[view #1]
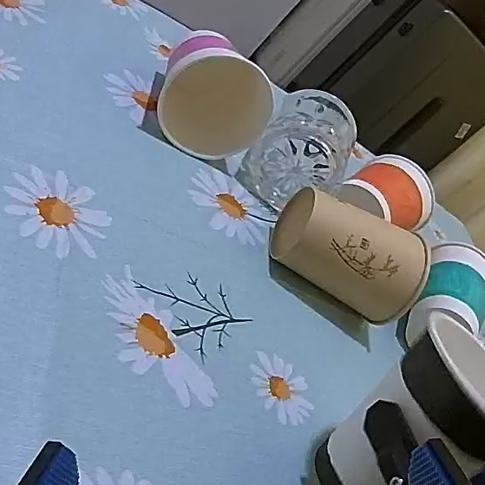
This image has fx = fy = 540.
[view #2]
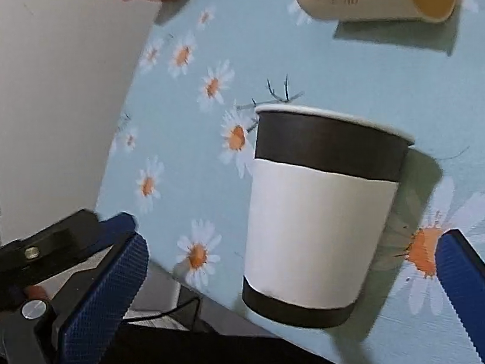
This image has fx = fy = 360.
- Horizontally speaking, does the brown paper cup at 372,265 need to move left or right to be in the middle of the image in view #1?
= left
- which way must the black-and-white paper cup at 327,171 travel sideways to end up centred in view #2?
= left
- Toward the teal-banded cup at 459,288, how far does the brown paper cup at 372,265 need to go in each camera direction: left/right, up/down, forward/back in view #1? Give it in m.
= 0.084 to the right, then 0.011 down, then 0.064 forward
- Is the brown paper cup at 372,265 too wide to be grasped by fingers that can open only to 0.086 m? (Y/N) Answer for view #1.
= N
